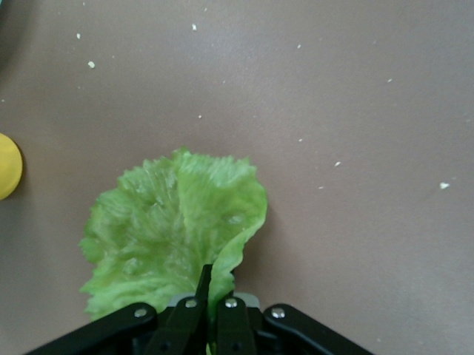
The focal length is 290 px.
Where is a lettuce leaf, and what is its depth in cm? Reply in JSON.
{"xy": [166, 233], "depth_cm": 15.6}
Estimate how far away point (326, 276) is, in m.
0.15
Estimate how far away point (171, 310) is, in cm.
12.1
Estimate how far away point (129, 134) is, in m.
0.18
